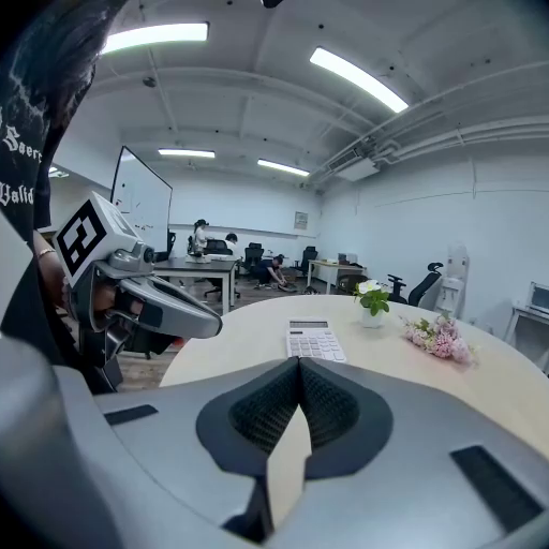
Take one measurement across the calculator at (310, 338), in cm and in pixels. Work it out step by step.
Actual size ≈ 12.3 cm
Endpoints: (286, 335), (338, 342)
Size in the image = √((338 - 286)² + (342 - 335)²) = 52 px
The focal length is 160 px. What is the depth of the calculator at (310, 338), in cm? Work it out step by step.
Depth = focal length × actual size / size in the image = 160 × 12.3 / 52 = 37.8 cm
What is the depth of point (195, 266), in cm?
139.5
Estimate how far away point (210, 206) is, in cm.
403.9
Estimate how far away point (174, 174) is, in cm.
344.1
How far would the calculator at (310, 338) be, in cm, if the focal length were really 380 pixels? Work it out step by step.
Depth = focal length × actual size / size in the image = 380 × 12.3 / 52 = 89.9 cm
